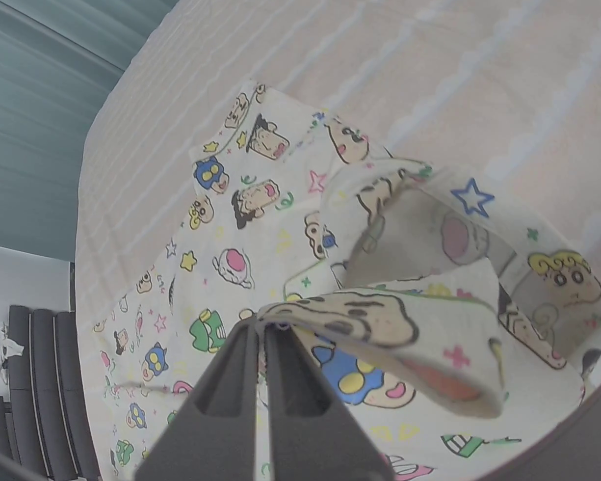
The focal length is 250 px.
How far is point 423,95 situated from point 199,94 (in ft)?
1.196

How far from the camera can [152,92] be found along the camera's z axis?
1.662ft

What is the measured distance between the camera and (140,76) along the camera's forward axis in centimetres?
61.2

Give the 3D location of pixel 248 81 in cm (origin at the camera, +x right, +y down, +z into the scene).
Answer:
(-6.3, -20.7, 28.7)

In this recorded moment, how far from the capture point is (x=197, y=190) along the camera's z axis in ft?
0.924

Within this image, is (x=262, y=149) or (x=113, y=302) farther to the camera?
(x=113, y=302)

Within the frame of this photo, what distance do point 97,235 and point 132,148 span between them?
0.787 feet

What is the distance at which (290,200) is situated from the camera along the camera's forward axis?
0.234 metres

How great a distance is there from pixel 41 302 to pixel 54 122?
4.331 feet

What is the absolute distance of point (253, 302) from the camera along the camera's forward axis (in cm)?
24.5

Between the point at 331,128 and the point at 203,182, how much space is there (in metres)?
0.163

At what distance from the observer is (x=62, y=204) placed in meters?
1.294

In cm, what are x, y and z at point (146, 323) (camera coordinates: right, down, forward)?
(-21.0, 12.7, 32.0)

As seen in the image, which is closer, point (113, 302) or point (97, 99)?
point (113, 302)

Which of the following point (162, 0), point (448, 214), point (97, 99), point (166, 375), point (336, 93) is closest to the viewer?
point (448, 214)

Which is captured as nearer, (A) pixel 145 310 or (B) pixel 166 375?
(B) pixel 166 375

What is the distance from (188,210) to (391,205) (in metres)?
0.263

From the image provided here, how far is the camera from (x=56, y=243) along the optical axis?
149.3 cm

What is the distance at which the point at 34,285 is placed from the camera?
127.3cm

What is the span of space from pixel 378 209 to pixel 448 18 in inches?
8.42

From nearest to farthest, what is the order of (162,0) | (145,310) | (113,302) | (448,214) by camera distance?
(448,214)
(145,310)
(113,302)
(162,0)

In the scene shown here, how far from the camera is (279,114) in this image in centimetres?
23.5

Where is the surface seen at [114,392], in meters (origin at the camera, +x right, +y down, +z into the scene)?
(-0.280, 0.262, 0.321)
